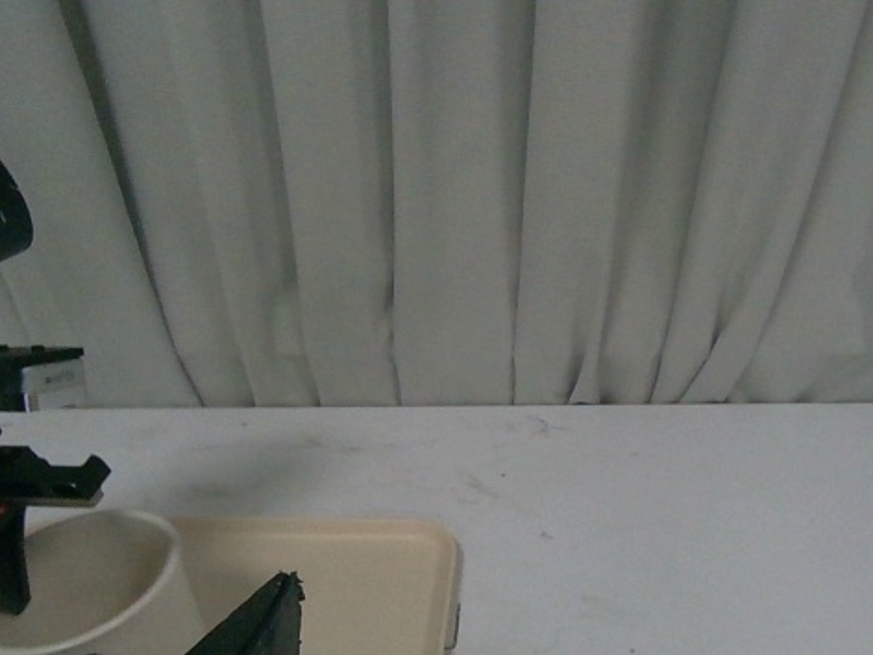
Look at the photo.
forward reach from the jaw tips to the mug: 14 centimetres
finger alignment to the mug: Left: 18 centimetres; down: 17 centimetres
